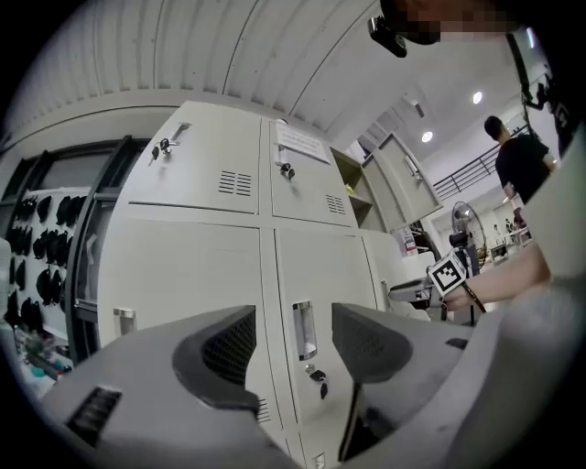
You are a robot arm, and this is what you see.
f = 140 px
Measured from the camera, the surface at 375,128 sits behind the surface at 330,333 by 2799mm.
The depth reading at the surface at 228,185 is 266mm.
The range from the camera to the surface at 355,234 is 405mm.
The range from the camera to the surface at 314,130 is 1370mm.
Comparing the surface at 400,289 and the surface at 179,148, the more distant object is the surface at 400,289.
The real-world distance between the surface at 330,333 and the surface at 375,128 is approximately 4864mm.
